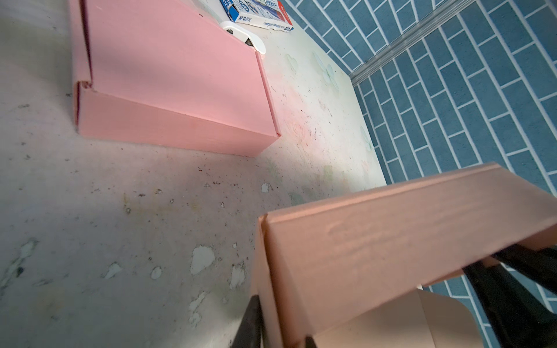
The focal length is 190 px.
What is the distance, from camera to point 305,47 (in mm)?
471

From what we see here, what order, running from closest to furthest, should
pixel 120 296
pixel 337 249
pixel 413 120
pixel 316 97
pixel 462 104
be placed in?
1. pixel 337 249
2. pixel 120 296
3. pixel 316 97
4. pixel 462 104
5. pixel 413 120

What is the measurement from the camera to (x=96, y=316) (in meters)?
0.11

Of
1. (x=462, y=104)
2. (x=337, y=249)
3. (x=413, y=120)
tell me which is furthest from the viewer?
(x=413, y=120)

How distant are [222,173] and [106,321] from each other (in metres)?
0.12

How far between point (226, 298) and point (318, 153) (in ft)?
0.88

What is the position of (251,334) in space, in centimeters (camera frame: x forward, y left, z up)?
(6.9, 0.7, -4.7)

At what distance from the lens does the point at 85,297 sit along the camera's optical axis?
0.10 metres

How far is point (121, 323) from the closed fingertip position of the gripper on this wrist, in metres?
0.09

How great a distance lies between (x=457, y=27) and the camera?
0.56m

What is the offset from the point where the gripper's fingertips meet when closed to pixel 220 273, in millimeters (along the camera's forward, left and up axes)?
(65, 41, -13)

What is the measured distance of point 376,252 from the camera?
7.5 cm

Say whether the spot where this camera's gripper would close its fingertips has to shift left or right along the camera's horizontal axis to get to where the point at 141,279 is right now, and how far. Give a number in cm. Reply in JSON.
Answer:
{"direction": "left", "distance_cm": 8.1}

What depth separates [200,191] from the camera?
0.17m

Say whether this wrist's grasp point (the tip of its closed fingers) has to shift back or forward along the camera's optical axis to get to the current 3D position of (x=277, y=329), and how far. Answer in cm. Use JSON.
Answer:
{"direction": "back", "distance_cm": 2.8}

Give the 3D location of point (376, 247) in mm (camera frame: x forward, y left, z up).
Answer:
(76, -41, -21)

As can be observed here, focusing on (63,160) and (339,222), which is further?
(63,160)

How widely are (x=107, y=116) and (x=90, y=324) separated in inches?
4.23

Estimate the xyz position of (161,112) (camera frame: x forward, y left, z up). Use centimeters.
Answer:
(12.4, 7.0, 4.6)

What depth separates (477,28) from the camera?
0.54m

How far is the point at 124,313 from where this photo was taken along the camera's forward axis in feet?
0.37

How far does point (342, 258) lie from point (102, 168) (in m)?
0.15

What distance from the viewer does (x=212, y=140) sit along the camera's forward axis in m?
0.17

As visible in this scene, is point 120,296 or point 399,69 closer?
point 120,296

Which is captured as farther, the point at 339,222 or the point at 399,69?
the point at 399,69

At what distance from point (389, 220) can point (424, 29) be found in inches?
32.41

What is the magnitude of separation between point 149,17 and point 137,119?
7.0cm
